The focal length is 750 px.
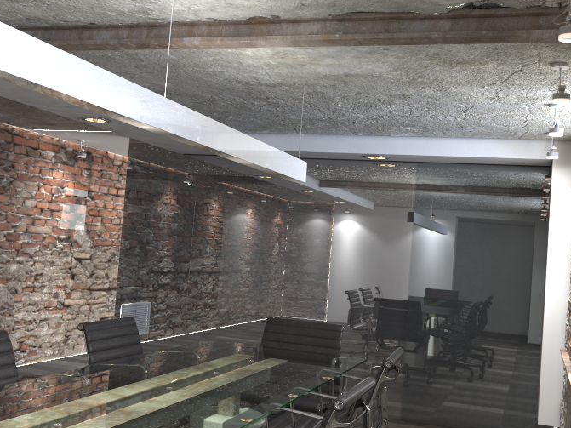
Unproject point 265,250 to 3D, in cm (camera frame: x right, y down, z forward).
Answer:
(-17, 31, 631)

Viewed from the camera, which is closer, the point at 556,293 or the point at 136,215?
the point at 556,293

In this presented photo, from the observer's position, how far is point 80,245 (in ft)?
20.2

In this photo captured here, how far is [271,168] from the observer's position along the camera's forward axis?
3624mm

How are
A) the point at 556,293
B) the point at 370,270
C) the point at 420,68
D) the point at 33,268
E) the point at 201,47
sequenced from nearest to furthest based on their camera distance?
the point at 201,47, the point at 420,68, the point at 556,293, the point at 33,268, the point at 370,270

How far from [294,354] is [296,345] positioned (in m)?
0.49

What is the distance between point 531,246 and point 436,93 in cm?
207

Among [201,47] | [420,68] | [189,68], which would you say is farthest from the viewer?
[189,68]

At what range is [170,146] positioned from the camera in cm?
614

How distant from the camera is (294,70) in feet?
12.4

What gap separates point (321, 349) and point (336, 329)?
14 centimetres

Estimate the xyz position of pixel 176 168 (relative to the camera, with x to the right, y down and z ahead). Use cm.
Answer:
(-96, -40, 662)

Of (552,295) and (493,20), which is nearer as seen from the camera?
(493,20)

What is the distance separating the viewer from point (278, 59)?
142 inches

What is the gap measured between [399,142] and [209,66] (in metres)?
2.17

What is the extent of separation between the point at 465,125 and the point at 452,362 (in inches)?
74.0

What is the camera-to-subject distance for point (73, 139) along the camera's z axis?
5.97 meters

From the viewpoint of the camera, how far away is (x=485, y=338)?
569 centimetres

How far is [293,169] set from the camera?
3.95 m

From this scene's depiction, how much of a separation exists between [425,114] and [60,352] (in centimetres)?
341

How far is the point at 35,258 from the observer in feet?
18.4

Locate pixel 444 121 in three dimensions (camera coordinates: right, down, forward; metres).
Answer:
(1.02, -0.60, 4.87)

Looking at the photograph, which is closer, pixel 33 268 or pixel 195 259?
pixel 33 268
